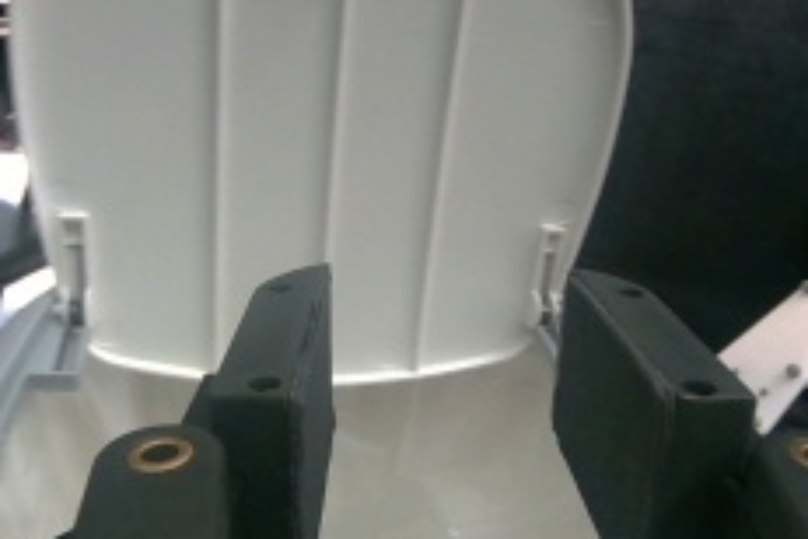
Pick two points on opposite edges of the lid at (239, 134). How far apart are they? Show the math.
True span ≈ 16.8 cm
Endpoints: (22, 134), (613, 134)
Span in pixels = 613 - 22 = 591 px
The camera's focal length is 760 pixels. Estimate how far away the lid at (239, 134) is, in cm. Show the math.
Distance = focal length * true span / span in pixels = 760 * 16.8 / 591 = 21.6 cm
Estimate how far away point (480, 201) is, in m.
0.23
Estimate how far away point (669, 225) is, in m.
1.32
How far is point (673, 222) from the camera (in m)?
1.31
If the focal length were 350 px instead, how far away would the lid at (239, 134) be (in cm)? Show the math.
Distance = focal length * true span / span in pixels = 350 * 16.8 / 591 = 9.9 cm
